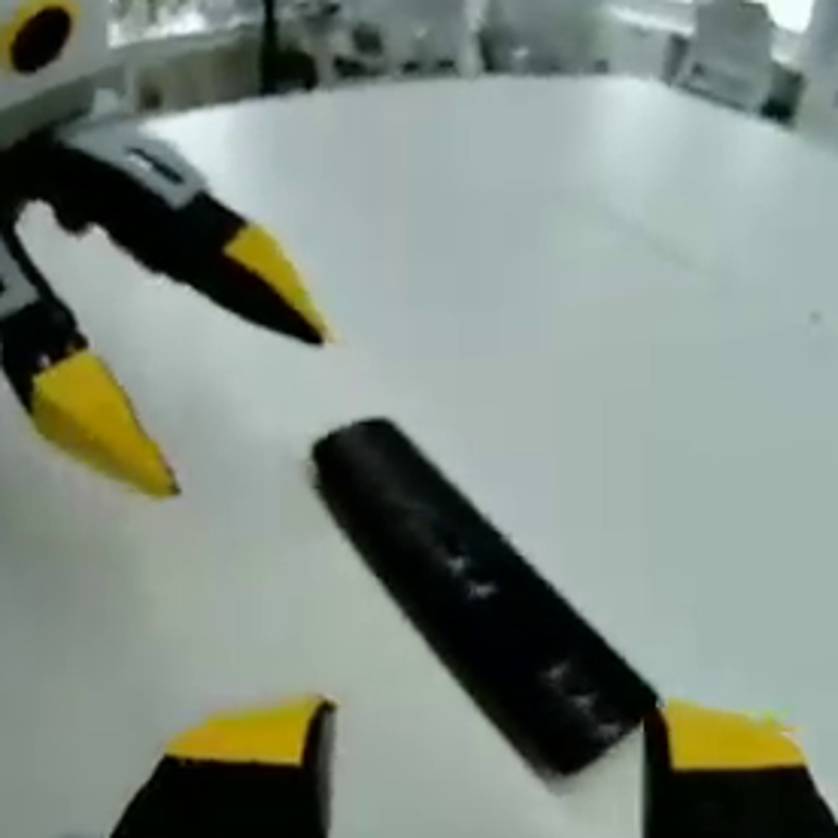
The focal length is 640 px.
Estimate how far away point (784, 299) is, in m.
0.386
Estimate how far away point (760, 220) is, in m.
0.505
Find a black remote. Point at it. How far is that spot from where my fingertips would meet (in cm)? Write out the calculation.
Where the fingertips would meet: at (532, 652), depth: about 12.8 cm
Black remote: at (551, 684), depth: about 16.5 cm
Ahead = object depth - fingertip depth = 16.5 - 12.8 = 3.7 cm
Right of the fingertips: about 0.9 cm
Down from the fingertips: about 2.6 cm
Straight-line distance = sqrt(ahead^2 + right^2 + down^2) = sqrt(3.7^2 + 0.9^2 + 2.6^2) = 4.6 cm
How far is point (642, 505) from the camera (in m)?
0.238
